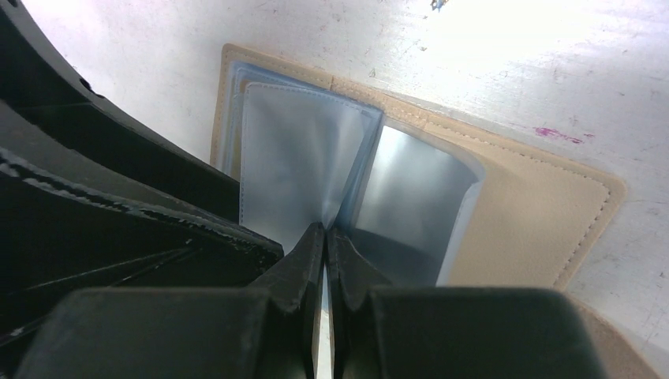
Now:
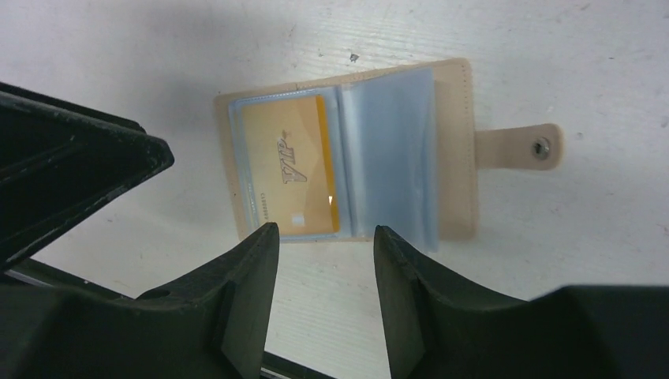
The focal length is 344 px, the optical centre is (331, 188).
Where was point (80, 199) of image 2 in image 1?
moved
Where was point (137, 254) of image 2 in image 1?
hidden
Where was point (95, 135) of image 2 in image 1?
moved
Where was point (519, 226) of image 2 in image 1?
out of view
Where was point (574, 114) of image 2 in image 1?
out of view
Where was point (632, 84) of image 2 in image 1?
out of view
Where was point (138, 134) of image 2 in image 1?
moved
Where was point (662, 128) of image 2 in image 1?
out of view
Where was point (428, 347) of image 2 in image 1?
on the gripper
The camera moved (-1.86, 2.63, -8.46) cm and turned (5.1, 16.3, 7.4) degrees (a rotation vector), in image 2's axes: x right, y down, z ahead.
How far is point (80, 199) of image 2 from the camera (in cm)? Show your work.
Same point in image 1: it moved, so can't triangulate
Estimated depth ~ 12.9 cm
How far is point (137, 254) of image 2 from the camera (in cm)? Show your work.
Same point in image 1: hidden, so can't triangulate
Estimated depth ~ 27.7 cm
